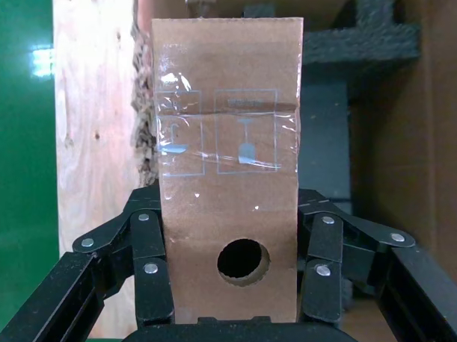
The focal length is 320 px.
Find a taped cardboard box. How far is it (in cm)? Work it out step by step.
Position in the image: (214, 199)
Edge pixels: (160, 171), (296, 170)
Size in pixels = √((296 - 160)² + (171 - 170)²) = 136 px
Actual size ≈ 5.1 cm
Distance = focal length × actual size / size in pixels = 320 × 5.1 / 136 = 12.0 cm
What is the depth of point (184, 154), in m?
0.118
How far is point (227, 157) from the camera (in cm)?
11.8
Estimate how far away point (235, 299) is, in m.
0.130
